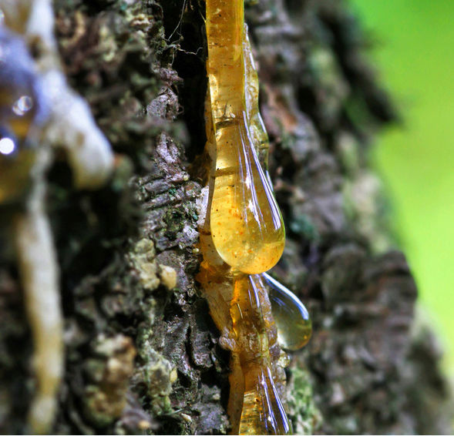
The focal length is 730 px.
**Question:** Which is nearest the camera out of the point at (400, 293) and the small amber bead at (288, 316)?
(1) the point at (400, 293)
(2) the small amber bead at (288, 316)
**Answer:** (2) the small amber bead at (288, 316)

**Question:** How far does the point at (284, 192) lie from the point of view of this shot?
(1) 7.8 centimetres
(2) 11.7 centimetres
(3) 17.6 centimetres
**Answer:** (2) 11.7 centimetres

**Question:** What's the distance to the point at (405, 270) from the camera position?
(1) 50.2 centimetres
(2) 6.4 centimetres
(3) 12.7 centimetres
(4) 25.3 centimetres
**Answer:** (3) 12.7 centimetres

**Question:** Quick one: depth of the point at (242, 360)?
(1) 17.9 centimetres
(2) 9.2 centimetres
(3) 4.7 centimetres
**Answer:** (2) 9.2 centimetres

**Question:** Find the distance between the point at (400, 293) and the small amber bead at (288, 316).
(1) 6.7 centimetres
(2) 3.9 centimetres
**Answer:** (2) 3.9 centimetres

